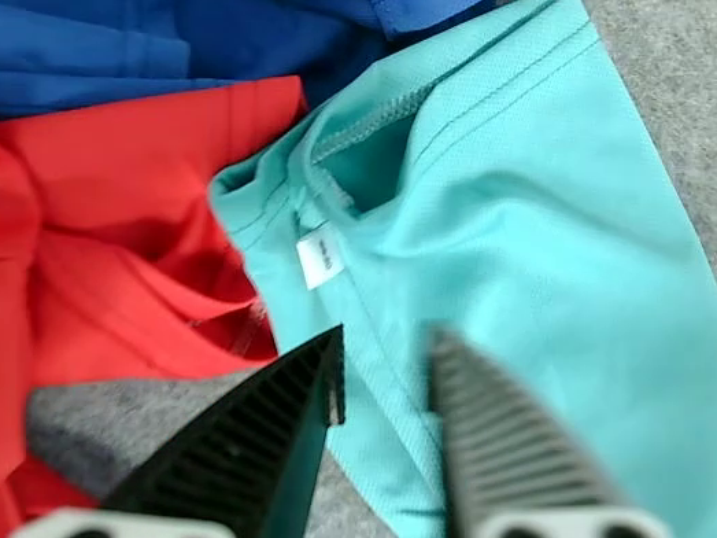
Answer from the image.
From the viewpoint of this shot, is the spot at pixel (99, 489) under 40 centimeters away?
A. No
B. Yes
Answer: B.
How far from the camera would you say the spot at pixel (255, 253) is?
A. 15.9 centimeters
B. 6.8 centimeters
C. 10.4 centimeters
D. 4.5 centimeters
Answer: A.
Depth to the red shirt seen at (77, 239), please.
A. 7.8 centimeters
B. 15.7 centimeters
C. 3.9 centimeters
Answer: B.
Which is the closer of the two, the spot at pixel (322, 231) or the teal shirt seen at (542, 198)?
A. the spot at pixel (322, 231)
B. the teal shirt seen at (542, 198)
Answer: A.
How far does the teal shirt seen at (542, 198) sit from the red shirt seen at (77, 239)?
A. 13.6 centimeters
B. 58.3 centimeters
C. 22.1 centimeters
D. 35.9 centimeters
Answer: A.
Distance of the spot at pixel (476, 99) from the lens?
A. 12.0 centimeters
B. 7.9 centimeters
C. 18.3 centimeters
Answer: C.
